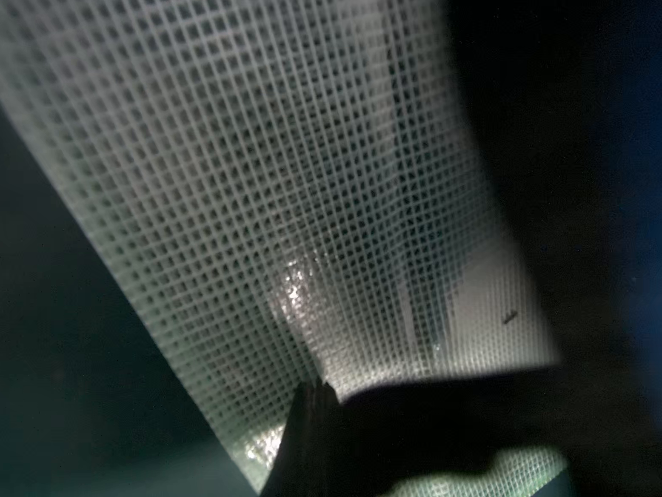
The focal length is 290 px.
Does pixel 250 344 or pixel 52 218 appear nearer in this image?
pixel 52 218

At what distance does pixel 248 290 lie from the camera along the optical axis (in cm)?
8.0

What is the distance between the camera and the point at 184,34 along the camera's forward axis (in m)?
0.06

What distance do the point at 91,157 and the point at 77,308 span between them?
0.03 meters

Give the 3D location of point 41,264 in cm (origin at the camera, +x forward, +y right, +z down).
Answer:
(6.0, -6.4, 0.3)

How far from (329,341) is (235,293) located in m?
0.03

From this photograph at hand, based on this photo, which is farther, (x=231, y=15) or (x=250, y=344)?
(x=250, y=344)

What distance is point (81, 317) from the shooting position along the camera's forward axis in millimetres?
66

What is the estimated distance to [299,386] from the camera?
0.308ft

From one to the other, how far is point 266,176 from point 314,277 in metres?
0.03

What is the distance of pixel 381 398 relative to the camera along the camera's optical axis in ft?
0.35

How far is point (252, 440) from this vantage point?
0.09 metres

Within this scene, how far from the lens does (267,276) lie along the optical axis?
0.265ft

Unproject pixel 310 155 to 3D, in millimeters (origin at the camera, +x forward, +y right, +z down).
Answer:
(74, -6, -23)

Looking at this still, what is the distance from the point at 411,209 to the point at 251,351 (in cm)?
6.4

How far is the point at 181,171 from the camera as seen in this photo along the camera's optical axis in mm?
66

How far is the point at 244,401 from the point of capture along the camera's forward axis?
0.294 feet

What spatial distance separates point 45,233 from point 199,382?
5.1cm

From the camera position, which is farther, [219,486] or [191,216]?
[219,486]

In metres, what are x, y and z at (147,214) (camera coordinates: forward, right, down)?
(0.066, -0.044, -0.008)

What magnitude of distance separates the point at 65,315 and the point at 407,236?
0.09 m
